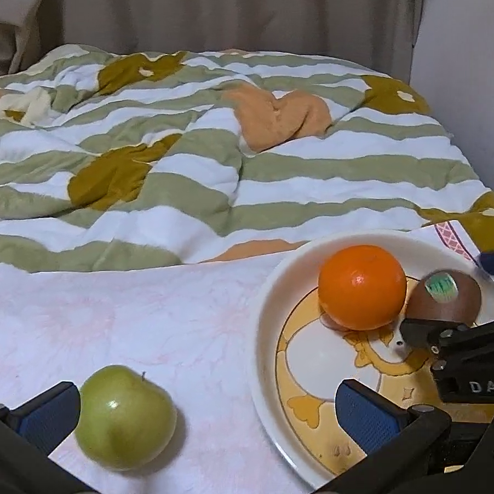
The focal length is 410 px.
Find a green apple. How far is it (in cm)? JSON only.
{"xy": [125, 426], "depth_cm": 18.9}
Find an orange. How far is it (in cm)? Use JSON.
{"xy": [363, 282], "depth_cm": 23.5}
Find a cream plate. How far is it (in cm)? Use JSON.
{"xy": [299, 361], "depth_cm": 24.7}
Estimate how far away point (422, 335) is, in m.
0.203
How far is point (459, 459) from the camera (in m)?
0.085
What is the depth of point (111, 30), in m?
1.060
